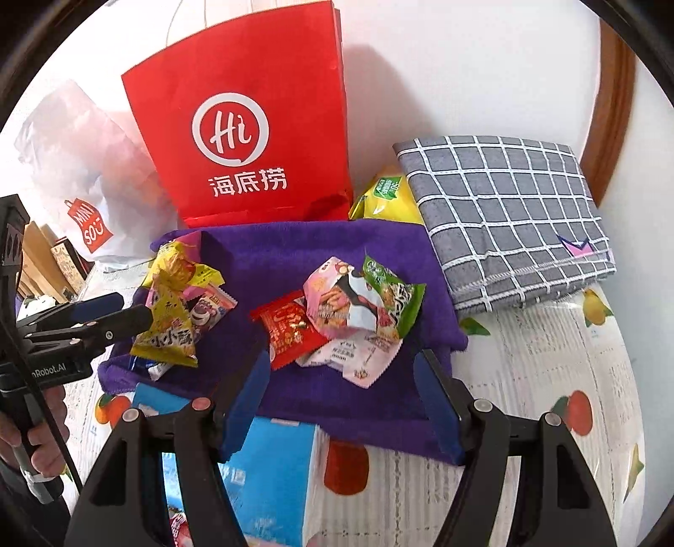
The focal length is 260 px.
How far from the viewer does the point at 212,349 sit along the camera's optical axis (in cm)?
23.0

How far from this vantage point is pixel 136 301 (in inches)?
9.15

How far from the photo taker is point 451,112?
11.37 inches

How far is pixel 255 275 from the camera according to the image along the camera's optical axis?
11.28 inches

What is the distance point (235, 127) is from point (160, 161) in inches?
4.29

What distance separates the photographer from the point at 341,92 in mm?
186

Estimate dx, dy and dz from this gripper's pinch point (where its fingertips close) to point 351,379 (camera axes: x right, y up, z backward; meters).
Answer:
(0.006, -0.035, -0.060)

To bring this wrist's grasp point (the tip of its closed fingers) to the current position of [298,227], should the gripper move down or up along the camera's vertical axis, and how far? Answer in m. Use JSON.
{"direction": "up", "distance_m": 0.104}

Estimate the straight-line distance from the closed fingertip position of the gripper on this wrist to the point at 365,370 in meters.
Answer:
0.07

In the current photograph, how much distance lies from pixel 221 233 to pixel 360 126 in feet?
0.79

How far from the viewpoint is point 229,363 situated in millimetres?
221

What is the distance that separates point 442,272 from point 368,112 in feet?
0.81

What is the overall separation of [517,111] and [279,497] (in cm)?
52.5

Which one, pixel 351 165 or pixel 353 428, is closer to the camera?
pixel 353 428

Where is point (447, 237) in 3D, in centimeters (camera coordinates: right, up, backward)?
(10.5, 4.9, -24.1)

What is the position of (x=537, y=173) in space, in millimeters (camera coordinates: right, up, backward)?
(285, 164, -272)

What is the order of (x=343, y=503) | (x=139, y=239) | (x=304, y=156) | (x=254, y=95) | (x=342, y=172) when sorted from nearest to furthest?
1. (x=343, y=503)
2. (x=254, y=95)
3. (x=304, y=156)
4. (x=342, y=172)
5. (x=139, y=239)

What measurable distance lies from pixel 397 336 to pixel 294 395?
9.9cm

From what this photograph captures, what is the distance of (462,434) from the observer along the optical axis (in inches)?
2.49

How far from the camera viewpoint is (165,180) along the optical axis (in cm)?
24.3

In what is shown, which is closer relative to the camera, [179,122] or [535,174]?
[179,122]

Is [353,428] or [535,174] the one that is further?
[535,174]

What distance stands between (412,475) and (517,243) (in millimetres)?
261

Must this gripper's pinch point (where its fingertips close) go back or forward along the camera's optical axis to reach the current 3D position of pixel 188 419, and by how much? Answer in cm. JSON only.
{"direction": "back", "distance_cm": 6.7}

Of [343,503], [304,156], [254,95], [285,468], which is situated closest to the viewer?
[285,468]

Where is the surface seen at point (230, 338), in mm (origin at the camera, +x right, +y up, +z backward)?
(-112, -52, -238)

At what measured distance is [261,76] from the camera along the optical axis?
0.532ft
